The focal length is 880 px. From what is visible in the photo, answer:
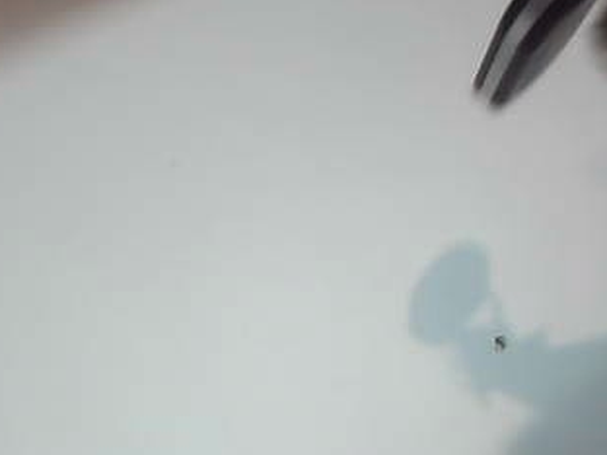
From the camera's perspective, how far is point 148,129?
41.9cm

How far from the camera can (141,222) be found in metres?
0.377

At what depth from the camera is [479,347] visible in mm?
313

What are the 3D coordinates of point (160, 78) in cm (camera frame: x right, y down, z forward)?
(-7.1, -7.3, 44.5)

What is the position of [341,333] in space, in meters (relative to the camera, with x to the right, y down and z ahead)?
(0.014, 0.039, 0.324)

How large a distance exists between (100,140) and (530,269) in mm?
206

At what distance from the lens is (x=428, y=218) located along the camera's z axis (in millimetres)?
359

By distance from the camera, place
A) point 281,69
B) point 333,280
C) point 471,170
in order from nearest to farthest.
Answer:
point 333,280 < point 471,170 < point 281,69

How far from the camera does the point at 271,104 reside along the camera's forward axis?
42.1 cm

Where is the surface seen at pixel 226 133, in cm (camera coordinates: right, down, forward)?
(-3.5, -4.3, 41.0)

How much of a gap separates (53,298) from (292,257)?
0.321ft

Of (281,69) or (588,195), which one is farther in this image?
(281,69)

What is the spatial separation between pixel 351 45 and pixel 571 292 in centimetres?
17.9

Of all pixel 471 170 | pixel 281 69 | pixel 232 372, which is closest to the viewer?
pixel 232 372

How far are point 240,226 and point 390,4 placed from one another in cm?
16.2

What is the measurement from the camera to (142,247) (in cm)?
36.6

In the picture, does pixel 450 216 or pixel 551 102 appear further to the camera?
pixel 551 102

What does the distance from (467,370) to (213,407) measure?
0.297ft

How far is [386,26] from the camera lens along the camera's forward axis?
452 millimetres

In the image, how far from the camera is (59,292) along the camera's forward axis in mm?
354

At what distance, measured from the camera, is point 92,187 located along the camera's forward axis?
15.56 inches

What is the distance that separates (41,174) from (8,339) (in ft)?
0.312

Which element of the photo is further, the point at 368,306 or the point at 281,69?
the point at 281,69
